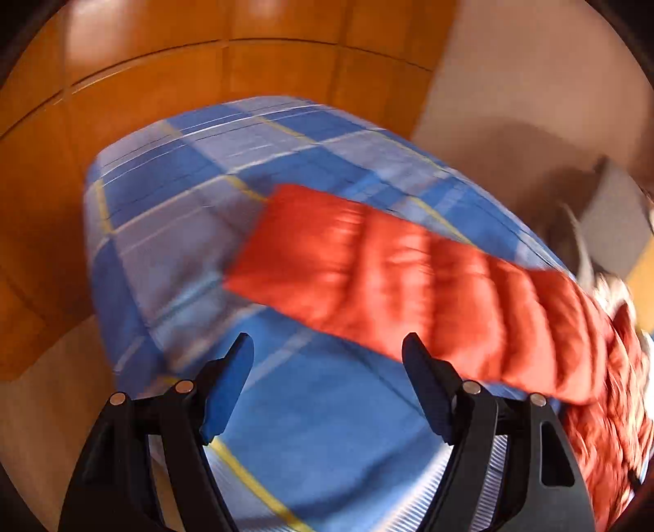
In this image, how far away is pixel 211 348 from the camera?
14.6 cm

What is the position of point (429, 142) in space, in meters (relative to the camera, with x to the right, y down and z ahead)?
(0.605, -0.767, 1.247)

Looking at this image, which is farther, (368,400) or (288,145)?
(288,145)

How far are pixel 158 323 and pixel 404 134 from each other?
1.456 meters

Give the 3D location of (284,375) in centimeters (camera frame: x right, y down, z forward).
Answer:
(-2.6, 6.3, 14.6)

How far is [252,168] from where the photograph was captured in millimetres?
281

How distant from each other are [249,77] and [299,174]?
45.0 centimetres

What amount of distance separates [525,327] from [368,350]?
0.139 m

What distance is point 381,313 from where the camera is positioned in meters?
0.160

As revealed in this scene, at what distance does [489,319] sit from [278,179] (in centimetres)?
25.8

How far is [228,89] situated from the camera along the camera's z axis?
1.506ft

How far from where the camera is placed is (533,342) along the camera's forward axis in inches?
5.91

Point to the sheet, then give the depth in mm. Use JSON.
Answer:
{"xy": [184, 213], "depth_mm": 215}

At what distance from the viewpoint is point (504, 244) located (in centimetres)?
27.8

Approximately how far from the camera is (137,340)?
0.134 m

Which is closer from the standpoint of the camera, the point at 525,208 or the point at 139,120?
the point at 139,120

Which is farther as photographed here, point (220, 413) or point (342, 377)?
point (342, 377)

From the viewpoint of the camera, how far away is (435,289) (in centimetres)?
18.3
